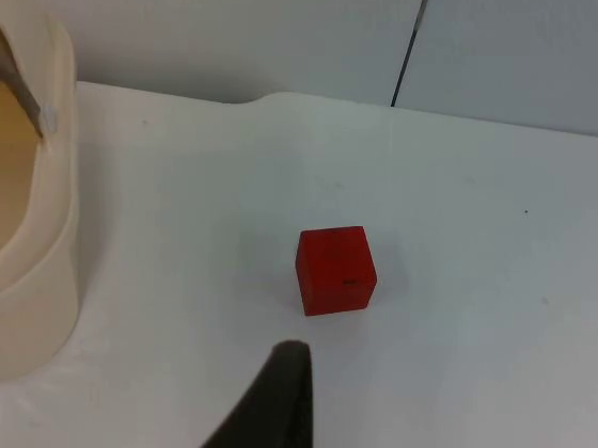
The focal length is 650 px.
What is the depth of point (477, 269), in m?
0.558
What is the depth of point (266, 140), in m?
0.612
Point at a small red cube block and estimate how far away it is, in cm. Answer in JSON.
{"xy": [335, 269], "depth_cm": 47.7}
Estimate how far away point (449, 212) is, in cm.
59.2
